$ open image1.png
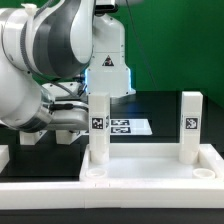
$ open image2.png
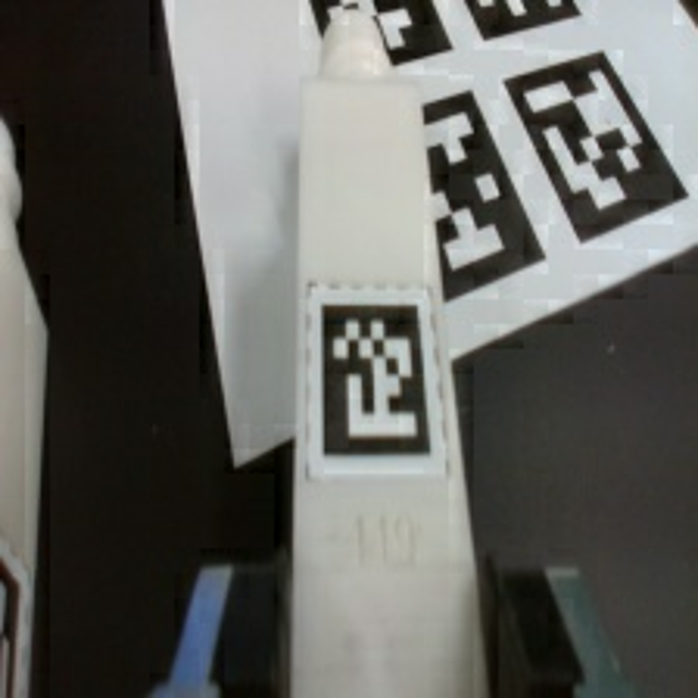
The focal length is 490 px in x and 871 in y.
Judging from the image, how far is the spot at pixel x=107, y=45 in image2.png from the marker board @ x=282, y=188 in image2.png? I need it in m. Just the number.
0.070
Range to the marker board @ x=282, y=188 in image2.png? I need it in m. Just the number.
0.152
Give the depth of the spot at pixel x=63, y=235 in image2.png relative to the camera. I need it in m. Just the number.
0.137
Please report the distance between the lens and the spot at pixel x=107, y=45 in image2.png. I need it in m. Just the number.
0.168
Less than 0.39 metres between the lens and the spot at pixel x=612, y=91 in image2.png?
Yes
